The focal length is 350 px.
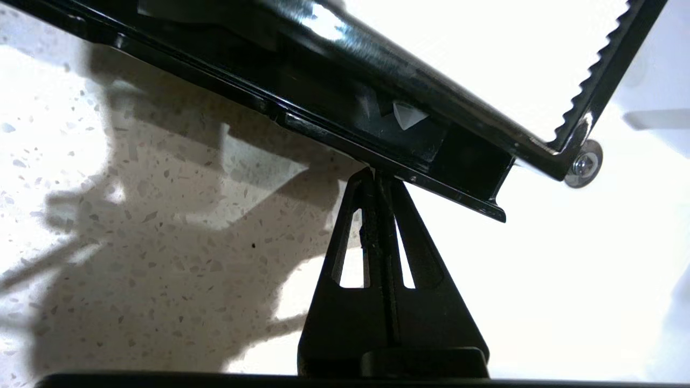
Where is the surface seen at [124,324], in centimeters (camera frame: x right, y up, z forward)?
(-9.5, -5.6, 15.2)

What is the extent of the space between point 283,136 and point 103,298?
10.2cm

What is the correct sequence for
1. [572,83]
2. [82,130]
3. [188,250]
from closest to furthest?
[572,83]
[82,130]
[188,250]

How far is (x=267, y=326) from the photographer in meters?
0.174

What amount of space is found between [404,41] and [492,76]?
29mm

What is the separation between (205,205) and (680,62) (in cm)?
35.0

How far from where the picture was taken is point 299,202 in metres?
0.161

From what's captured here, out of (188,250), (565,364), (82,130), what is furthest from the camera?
(565,364)

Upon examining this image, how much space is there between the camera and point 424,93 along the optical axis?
0.090 meters

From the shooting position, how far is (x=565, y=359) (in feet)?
1.444

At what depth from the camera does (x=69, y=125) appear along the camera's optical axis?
125mm

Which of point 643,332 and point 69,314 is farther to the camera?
point 643,332

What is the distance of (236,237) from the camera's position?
156 millimetres

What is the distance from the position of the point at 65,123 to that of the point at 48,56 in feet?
0.072

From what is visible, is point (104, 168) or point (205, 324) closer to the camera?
point (104, 168)

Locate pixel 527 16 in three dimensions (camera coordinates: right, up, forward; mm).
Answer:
(50, 49, 94)

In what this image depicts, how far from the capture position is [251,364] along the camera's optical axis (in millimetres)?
177

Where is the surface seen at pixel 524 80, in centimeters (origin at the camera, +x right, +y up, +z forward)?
(5.2, 3.3, 9.9)

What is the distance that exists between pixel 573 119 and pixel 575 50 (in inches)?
0.80

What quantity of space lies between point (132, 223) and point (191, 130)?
0.149ft

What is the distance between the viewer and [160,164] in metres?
0.138

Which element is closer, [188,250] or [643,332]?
[188,250]

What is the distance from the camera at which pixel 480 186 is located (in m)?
0.126
